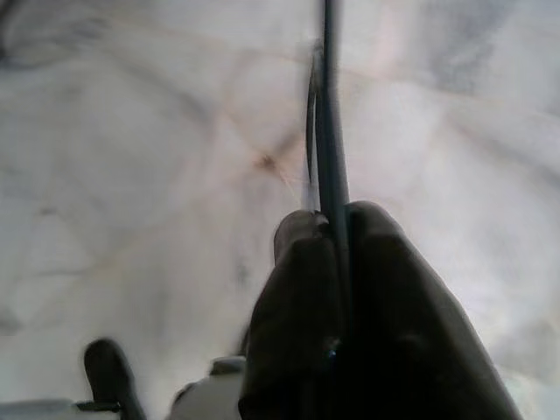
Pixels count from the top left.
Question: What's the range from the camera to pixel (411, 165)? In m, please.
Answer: Looks like 0.633 m.

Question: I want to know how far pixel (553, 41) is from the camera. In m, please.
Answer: 0.670 m.

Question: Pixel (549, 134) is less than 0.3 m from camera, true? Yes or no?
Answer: no

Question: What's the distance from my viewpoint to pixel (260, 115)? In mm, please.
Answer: It's 685 mm away.

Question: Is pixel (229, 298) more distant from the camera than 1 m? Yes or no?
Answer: no

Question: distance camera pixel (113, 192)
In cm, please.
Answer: Maybe 78.6 cm.

